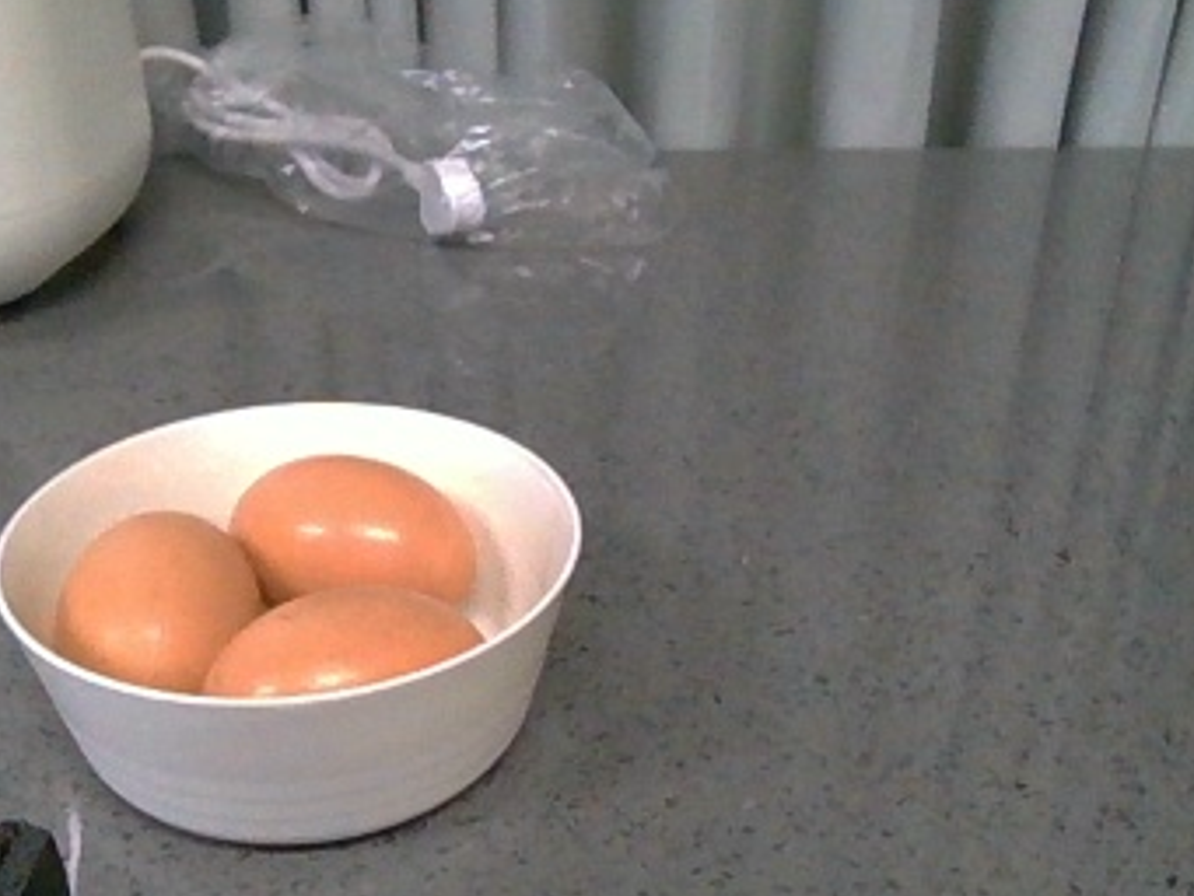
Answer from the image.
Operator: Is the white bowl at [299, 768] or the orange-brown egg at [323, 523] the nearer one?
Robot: white bowl
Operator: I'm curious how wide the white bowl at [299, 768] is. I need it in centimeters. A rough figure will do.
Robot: 10
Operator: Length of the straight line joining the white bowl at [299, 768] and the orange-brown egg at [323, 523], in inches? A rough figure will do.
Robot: 3
